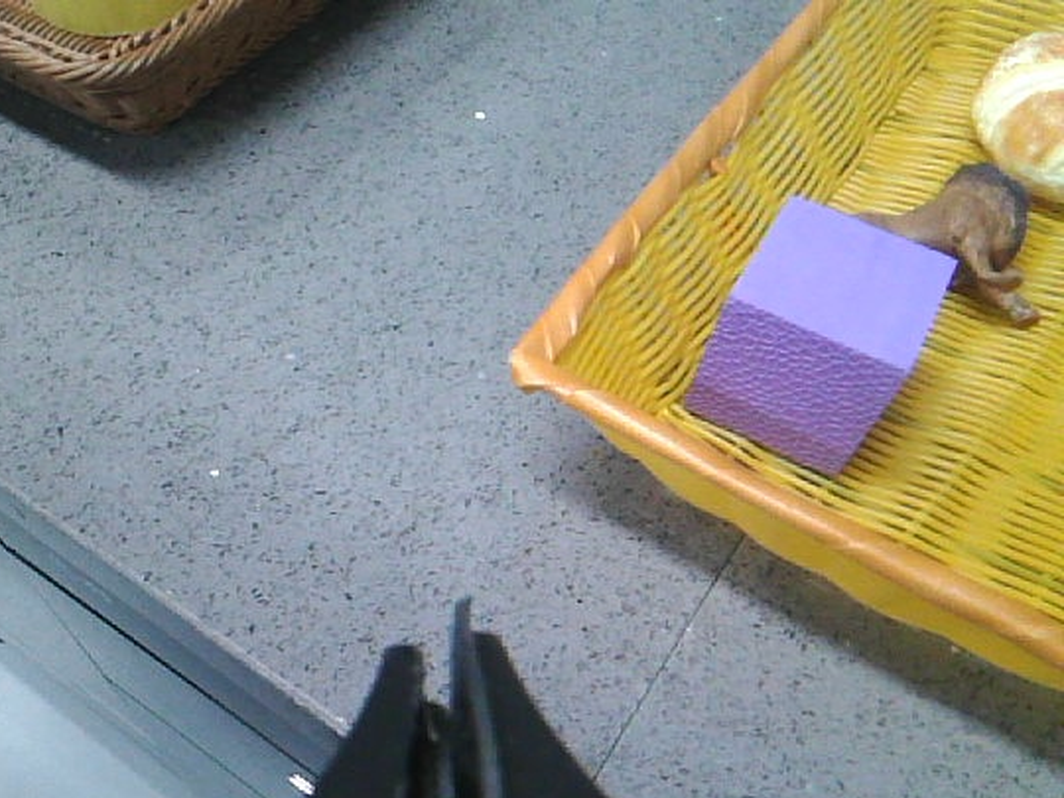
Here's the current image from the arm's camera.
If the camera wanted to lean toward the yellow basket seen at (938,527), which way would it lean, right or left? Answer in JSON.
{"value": "right"}
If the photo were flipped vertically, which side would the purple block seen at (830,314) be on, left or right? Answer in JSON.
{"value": "right"}
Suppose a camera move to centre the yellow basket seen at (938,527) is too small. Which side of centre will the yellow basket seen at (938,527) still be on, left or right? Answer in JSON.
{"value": "right"}
